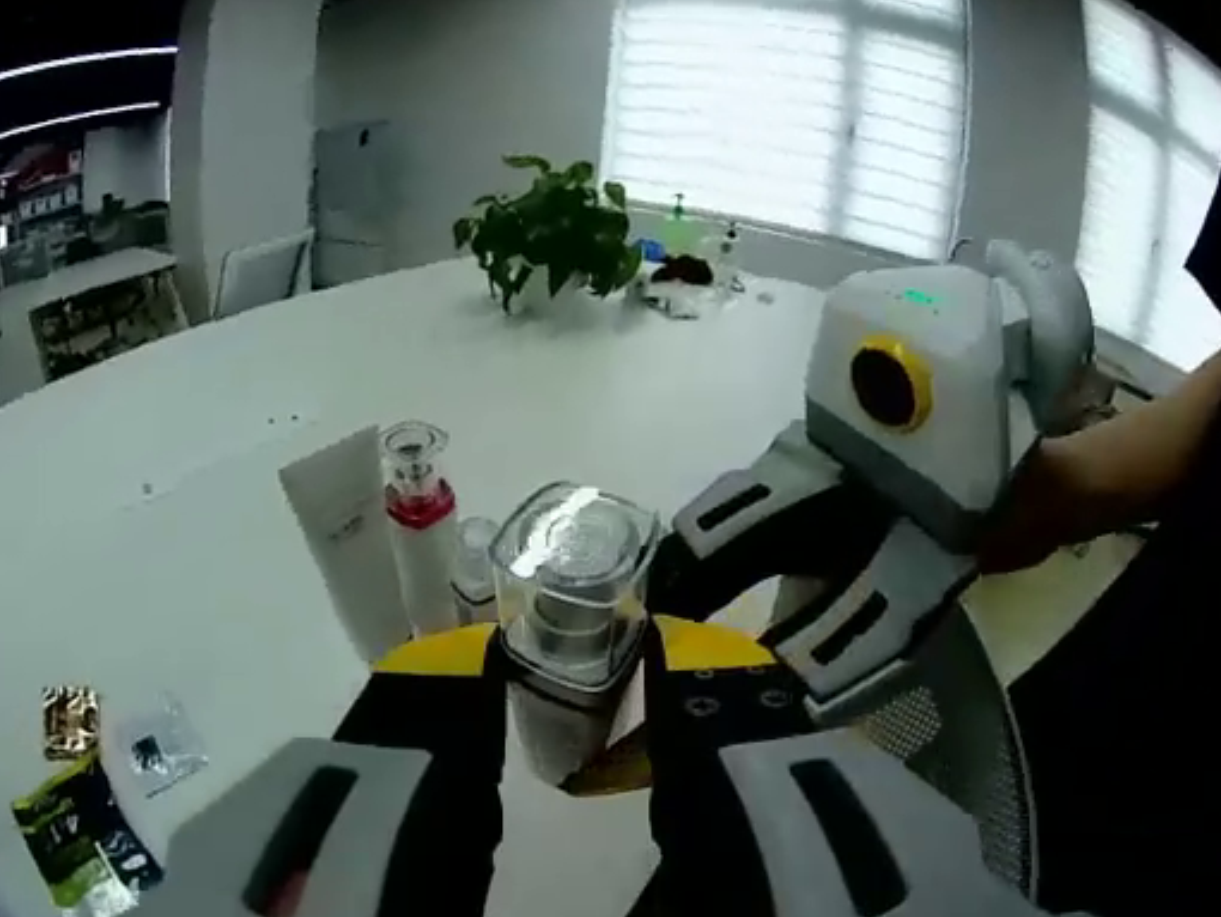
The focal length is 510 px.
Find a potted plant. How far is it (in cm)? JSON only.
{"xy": [563, 231], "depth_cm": 94.5}
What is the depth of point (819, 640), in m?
0.11
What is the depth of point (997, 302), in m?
0.10
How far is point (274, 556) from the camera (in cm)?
38.6
